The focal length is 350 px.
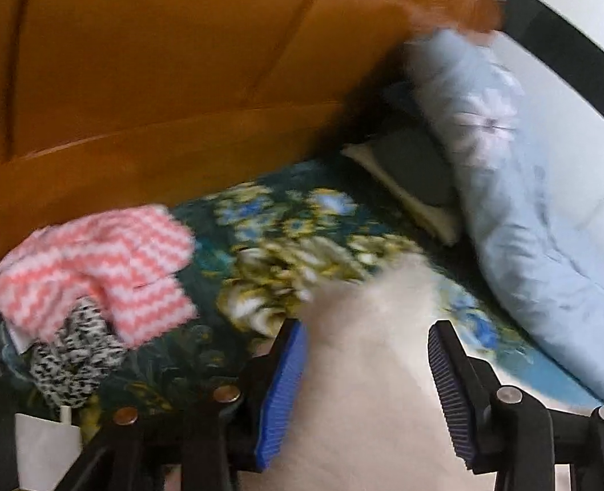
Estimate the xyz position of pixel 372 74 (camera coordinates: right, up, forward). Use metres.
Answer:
(0.105, 0.273, 0.502)

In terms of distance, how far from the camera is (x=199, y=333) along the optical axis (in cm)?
28.6

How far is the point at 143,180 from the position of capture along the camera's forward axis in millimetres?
303

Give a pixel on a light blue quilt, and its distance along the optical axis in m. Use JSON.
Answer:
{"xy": [528, 233], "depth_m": 0.500}

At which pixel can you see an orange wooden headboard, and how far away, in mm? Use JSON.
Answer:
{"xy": [157, 4], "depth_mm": 176}

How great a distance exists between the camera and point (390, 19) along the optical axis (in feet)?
1.335

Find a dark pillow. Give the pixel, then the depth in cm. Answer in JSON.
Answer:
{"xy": [409, 170], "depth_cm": 57.8}

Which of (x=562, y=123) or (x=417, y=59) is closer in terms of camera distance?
(x=417, y=59)

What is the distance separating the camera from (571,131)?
3.970 ft

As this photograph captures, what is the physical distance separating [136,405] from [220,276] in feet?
0.511

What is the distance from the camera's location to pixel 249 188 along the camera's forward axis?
17.59 inches

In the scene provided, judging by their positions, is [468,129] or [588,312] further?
[588,312]

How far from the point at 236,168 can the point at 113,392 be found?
0.971ft

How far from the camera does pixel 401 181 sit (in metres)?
0.594

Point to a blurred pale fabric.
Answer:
[374, 404]

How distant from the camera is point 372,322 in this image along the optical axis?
0.181 metres

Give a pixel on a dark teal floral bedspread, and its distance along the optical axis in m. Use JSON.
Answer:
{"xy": [289, 233], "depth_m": 0.426}

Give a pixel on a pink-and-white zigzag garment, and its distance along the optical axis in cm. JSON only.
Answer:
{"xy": [100, 267], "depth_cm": 23.4}

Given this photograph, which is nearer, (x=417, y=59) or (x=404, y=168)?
(x=417, y=59)

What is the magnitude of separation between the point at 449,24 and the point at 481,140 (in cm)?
34.6

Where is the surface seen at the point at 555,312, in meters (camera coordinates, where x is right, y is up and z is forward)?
(0.459, -0.132, 0.510)

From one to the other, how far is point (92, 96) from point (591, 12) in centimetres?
193.9

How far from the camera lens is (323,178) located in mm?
552
